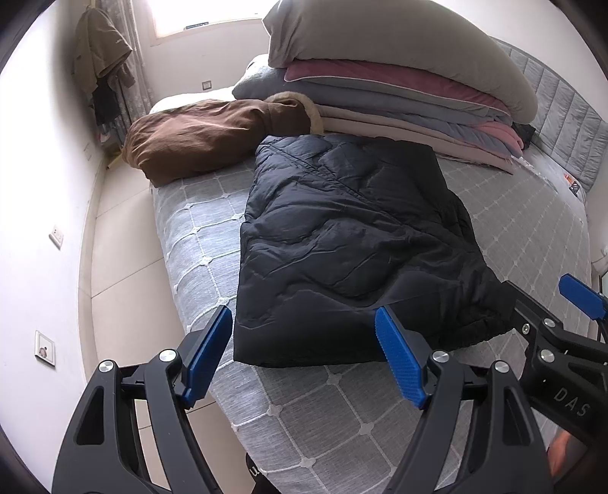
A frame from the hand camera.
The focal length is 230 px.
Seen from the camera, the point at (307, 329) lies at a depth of 16.7 centimeters.
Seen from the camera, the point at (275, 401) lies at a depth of 20.5 centimeters.
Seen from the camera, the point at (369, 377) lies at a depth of 22.8 centimeters.
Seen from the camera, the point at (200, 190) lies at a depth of 40.8 centimeters.
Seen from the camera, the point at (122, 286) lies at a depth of 75.1 centimeters.
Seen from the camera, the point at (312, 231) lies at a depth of 20.7 centimeters.
